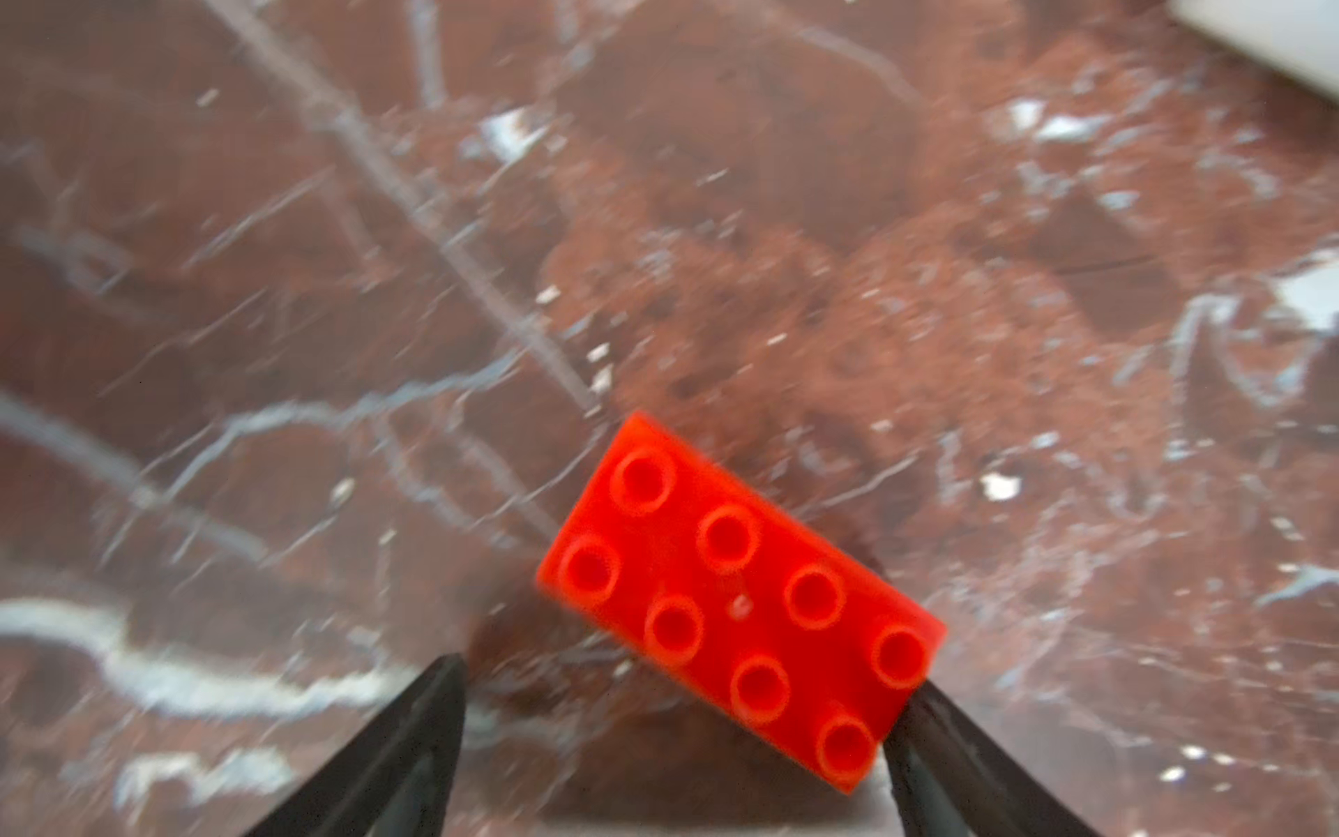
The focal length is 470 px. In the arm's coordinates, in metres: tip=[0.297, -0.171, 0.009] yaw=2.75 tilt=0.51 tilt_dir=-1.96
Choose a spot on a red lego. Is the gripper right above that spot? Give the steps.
Red lego: at (740, 615)
Going straight down, the gripper lands at: (662, 679)
Offset right in the picture ≈ 0.014 m
Offset up in the picture ≈ 0.020 m
Picture right, in the arm's axes = (cos(yaw), sin(yaw)) = (cos(2.75), sin(2.75)) = (-0.924, 0.382)
Picture up, in the arm's axes = (-sin(yaw), cos(yaw)) = (-0.382, -0.924)
Move = offset right × picture right + offset up × picture up = 0.014 × (-0.924, 0.382) + 0.020 × (-0.382, -0.924) = (-0.021, -0.013) m
Target = tip + move = (0.297, -0.171) + (-0.021, -0.013) = (0.276, -0.184) m
Distance to move = √((-0.021)² + (-0.013)²) = 0.025 m
Lined up (within 0.02 m)? 0.025 ≥ 0.02, so no
